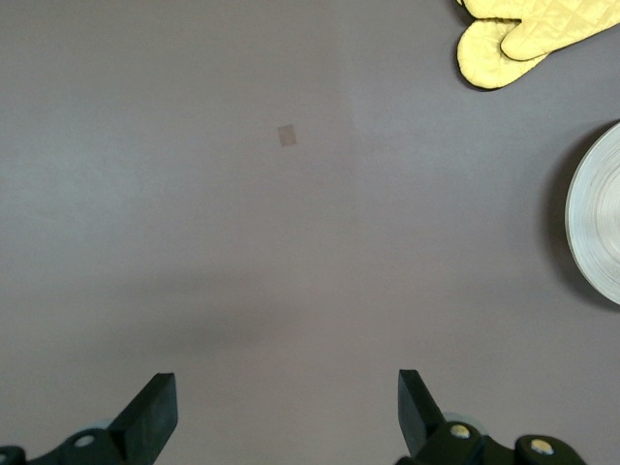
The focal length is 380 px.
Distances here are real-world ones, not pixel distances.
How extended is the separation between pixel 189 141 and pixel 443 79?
38.7 centimetres

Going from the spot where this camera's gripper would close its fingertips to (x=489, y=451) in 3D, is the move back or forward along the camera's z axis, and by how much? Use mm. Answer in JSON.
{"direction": "back", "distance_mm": 64}

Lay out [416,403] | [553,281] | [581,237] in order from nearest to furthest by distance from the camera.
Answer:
[416,403] → [581,237] → [553,281]

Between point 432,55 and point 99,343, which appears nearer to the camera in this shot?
point 432,55

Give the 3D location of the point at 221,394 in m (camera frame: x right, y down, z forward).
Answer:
(-0.148, 0.255, 0.603)

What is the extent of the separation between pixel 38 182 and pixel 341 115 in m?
0.476

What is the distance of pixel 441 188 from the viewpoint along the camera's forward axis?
56.3cm

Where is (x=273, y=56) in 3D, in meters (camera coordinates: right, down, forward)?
(-0.058, -0.264, 0.548)

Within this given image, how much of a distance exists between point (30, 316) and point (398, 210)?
0.606 m

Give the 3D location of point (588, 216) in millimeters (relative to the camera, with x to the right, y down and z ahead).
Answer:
(397, -29, 536)

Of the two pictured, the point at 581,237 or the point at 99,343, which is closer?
the point at 581,237

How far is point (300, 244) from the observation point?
0.574 meters

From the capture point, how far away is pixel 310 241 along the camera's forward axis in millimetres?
574

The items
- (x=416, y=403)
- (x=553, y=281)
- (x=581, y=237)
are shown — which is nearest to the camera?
(x=416, y=403)

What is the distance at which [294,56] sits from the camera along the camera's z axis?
0.548 meters

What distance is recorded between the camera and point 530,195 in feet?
1.845

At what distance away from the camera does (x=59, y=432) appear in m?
0.616

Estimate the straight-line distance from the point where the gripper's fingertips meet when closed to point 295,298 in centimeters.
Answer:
42.1

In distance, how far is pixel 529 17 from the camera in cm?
51.1

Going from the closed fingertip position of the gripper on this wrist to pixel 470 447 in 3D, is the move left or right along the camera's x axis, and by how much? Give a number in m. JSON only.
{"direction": "right", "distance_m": 0.051}

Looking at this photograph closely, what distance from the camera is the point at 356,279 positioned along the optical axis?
0.579 metres

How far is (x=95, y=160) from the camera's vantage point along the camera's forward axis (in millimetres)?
568

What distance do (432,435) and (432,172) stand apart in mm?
499

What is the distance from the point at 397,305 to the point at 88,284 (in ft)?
1.598

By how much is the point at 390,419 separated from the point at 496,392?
0.571 feet

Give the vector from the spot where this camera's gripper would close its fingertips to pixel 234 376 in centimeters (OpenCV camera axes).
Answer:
(-11.5, 16.1, 43.5)

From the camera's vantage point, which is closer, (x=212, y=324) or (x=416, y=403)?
(x=416, y=403)
